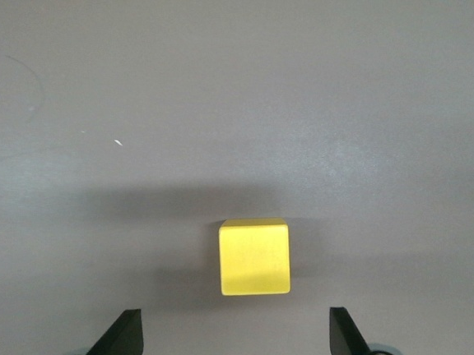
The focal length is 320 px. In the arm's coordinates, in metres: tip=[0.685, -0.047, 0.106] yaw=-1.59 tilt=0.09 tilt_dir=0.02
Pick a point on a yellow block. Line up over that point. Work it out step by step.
Yellow block: pixel (255, 257)
Spot straight below the gripper: (241, 279)
Error right in the picture ≈ 0.011 m
Error up in the picture ≈ 0.015 m
Picture right, in the arm's axes = (cos(yaw), sin(yaw)) = (cos(-1.59), sin(-1.59)) = (-0.019, -1.000)
Picture up, in the arm's axes = (-sin(yaw), cos(yaw)) = (1.000, -0.019)
Move = error right × picture right + error up × picture up = 0.011 × (-0.019, -1.000) + 0.015 × (1.000, -0.019) = (0.015, -0.011) m
Goal = tip + move = (0.685, -0.047) + (0.015, -0.011) = (0.700, -0.058) m
Distance to move = √(0.015² + (-0.011)²) = 0.019 m
Lined up to begin with (within 0.02 m)? 0.019 < 0.02, so yes
